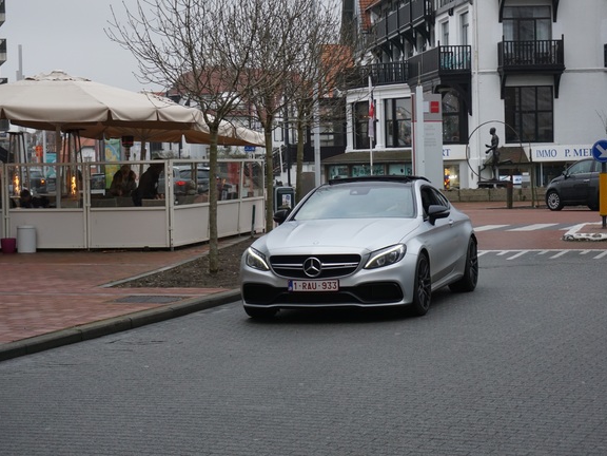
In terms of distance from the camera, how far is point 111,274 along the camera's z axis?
17.3 m

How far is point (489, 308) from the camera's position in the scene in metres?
12.7

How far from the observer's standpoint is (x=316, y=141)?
37972 millimetres

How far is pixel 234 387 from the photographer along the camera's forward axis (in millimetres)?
8310

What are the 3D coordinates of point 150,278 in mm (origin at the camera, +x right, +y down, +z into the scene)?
(-2179, 711, 16551)

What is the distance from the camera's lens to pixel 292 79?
2572 cm

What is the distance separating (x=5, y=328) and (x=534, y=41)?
148 feet

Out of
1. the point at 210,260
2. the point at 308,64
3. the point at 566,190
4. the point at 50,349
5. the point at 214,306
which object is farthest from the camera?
the point at 566,190

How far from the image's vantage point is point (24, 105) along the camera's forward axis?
65.3 feet

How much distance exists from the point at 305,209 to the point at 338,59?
14.6 meters

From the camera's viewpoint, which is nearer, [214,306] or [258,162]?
[214,306]

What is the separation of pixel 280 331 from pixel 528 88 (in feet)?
147

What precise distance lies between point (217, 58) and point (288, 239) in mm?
8758

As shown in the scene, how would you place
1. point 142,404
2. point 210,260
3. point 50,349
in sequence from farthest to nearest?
1. point 210,260
2. point 50,349
3. point 142,404

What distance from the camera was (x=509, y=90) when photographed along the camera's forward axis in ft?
179

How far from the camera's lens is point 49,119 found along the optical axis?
19649mm

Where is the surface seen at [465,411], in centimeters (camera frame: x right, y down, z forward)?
(100, 113, 722)

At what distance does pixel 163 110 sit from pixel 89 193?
254 cm

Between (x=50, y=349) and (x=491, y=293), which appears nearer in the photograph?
(x=50, y=349)

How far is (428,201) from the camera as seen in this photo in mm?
13782

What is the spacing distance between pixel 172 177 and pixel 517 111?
35.6 m

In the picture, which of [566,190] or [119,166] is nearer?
[119,166]

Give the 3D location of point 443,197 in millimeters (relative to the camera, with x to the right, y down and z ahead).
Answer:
(1758, -378, 14682)
